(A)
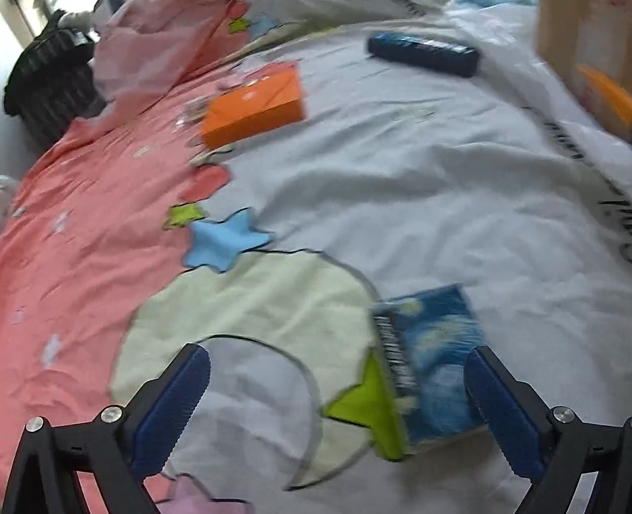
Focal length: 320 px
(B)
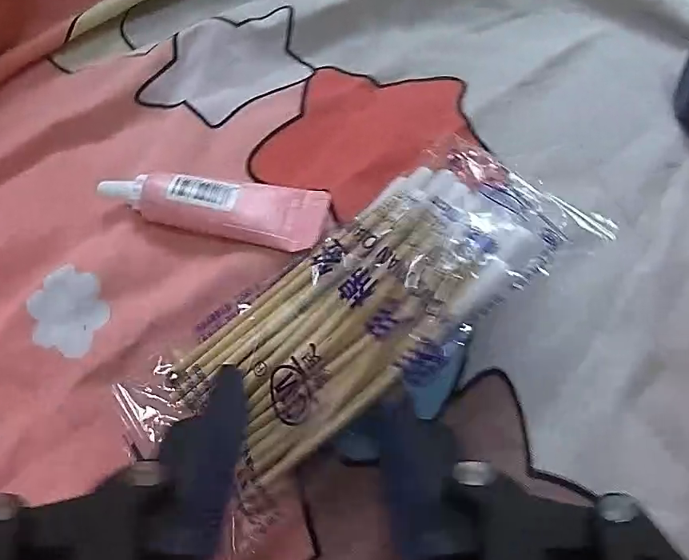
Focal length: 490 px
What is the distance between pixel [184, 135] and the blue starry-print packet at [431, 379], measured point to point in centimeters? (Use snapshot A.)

34.1

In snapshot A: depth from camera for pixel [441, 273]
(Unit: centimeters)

15.3

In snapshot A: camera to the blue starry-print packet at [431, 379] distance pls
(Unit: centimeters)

10.6

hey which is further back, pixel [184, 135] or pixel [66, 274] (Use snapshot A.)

pixel [184, 135]

